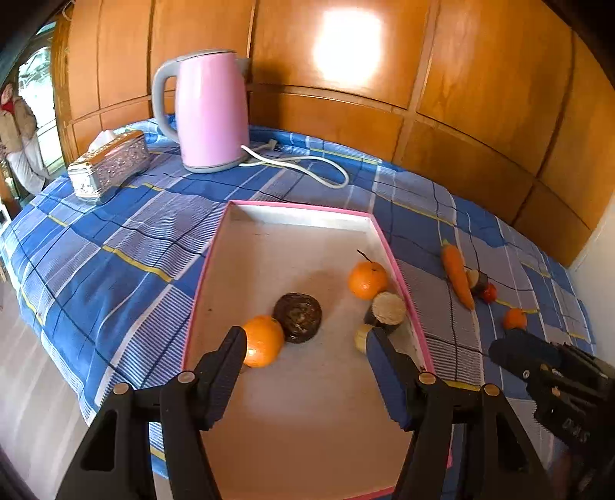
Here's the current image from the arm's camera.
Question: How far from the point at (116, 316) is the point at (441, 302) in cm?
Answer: 36

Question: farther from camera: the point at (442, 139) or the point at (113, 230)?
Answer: point at (442, 139)

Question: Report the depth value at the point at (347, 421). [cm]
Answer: 15

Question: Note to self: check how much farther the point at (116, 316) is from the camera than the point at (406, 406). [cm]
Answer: 11

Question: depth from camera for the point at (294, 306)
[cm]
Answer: 19

